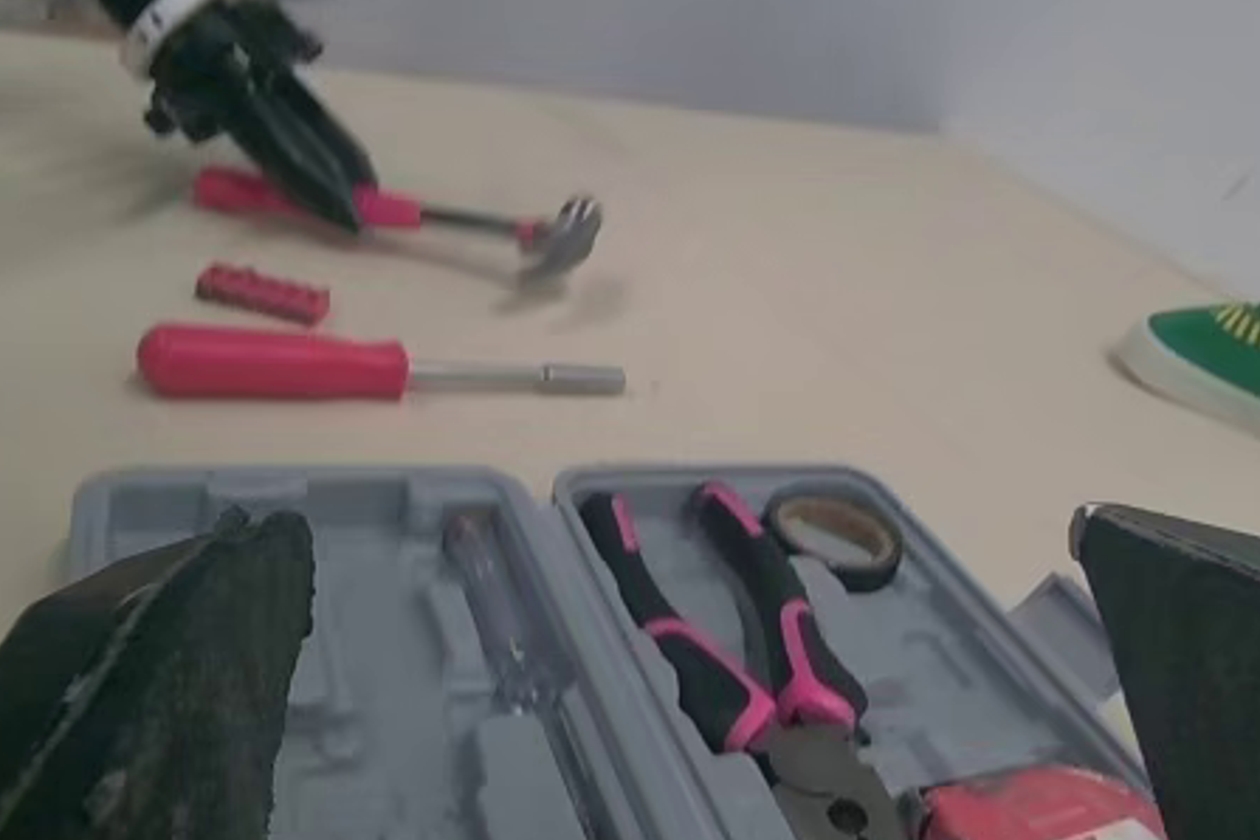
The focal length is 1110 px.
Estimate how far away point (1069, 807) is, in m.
0.252
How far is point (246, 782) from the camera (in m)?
0.080
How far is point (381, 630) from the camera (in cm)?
27.0
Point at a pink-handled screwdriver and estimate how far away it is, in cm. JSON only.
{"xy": [187, 362], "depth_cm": 35.3}
